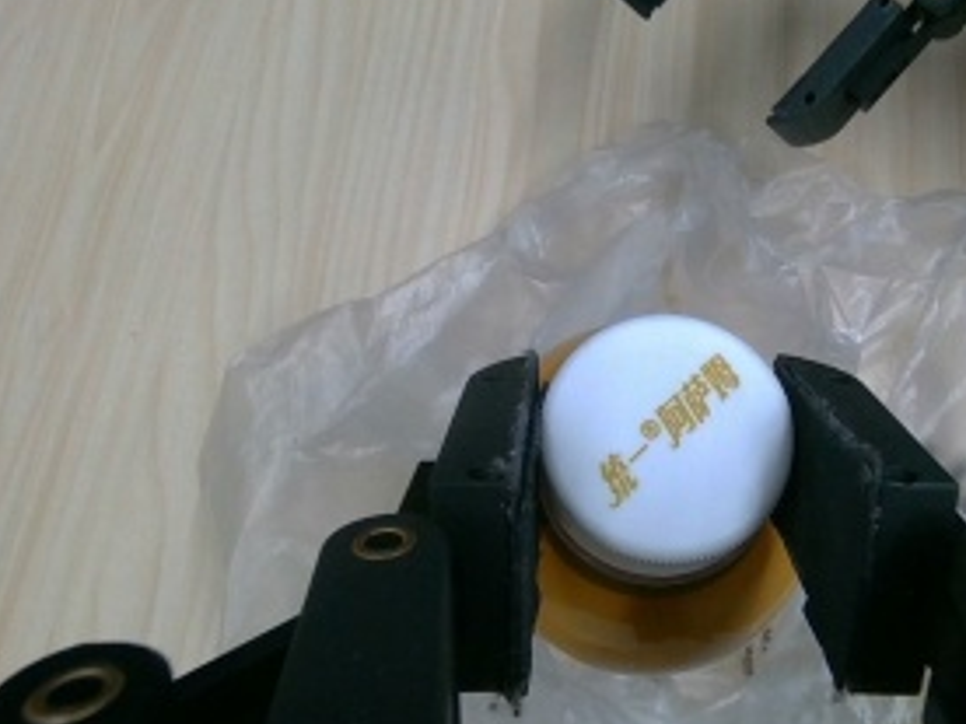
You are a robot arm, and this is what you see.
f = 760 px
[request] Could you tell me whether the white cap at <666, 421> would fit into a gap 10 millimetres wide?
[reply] no
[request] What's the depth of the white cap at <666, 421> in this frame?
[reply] roughly 88 millimetres
